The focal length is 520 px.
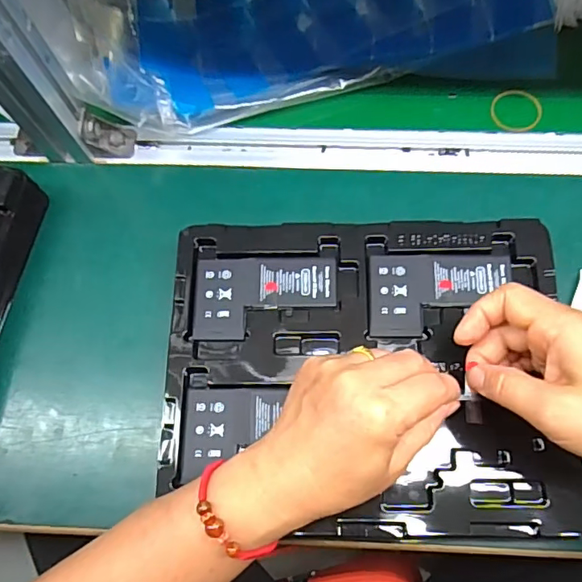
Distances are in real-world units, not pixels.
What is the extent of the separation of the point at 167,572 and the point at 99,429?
147mm

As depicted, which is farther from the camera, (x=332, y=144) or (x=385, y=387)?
(x=332, y=144)

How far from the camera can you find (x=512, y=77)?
0.464 metres

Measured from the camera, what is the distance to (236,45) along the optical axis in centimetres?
48.4

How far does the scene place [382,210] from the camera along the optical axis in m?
0.438

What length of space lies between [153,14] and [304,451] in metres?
0.418

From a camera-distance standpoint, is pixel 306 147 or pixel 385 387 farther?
pixel 306 147

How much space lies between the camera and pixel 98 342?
0.415 m

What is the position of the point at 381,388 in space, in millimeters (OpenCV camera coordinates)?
(47, 51, 267)

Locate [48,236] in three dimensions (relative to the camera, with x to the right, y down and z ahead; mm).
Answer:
(-206, -46, 450)

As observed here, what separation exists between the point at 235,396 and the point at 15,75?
27.2cm

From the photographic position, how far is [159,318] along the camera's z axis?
42.3cm

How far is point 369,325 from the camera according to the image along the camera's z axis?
367 mm

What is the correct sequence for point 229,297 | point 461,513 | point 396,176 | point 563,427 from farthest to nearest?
point 396,176, point 229,297, point 461,513, point 563,427

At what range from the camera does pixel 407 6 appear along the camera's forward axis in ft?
1.593

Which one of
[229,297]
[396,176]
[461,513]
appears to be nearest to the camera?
[461,513]

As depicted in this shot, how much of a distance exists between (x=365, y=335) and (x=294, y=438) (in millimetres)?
110

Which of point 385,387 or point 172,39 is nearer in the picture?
point 385,387

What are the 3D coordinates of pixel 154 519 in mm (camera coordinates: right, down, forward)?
(-77, 129, 291)

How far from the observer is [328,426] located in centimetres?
26.8

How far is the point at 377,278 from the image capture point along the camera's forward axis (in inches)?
14.94

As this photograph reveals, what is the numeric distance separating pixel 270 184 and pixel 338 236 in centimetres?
11.1

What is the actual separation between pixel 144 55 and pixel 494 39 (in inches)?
12.18
